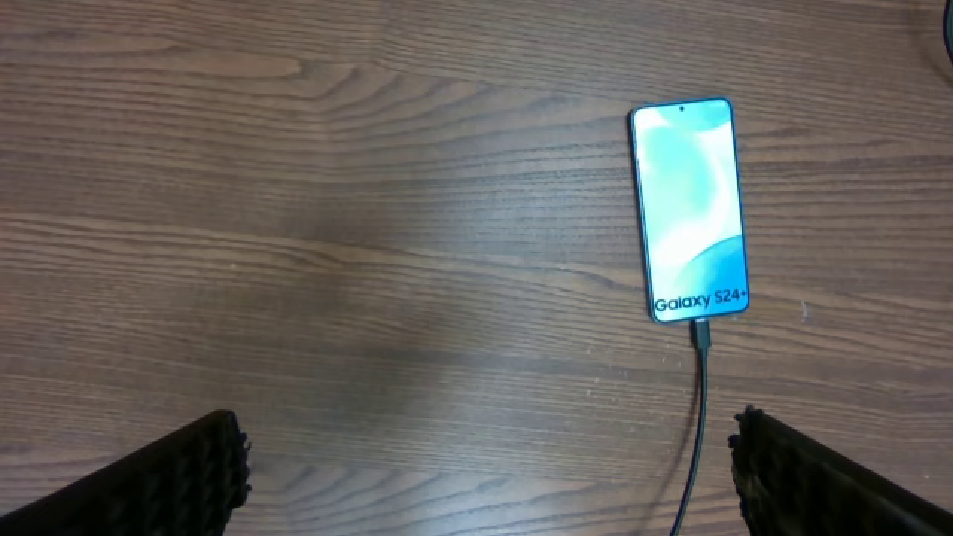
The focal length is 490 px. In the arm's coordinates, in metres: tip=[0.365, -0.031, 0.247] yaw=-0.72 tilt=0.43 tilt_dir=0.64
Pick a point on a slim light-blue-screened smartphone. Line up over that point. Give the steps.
Slim light-blue-screened smartphone: pixel (682, 131)
Spot straight below the gripper: (443, 301)
Offset right in the picture ≈ 0.170 m
Offset up in the picture ≈ 0.124 m
Picture right, in the arm's axes = (cos(yaw), sin(yaw)) = (cos(-0.72), sin(-0.72)) = (0.752, -0.659)
Picture up, in the arm's axes = (-sin(yaw), cos(yaw)) = (0.659, 0.752)
Move = offset right · picture right + offset up · picture up = 0.170 · (0.752, -0.659) + 0.124 · (0.659, 0.752) = (0.210, -0.019) m
Target = tip + move = (0.365, -0.031) + (0.210, -0.019) = (0.575, -0.050) m
Length of the move = √(0.210² + (-0.019)²) = 0.211 m
Lined up before moving (within 0.02 m)? 0.211 ≥ 0.02, so no
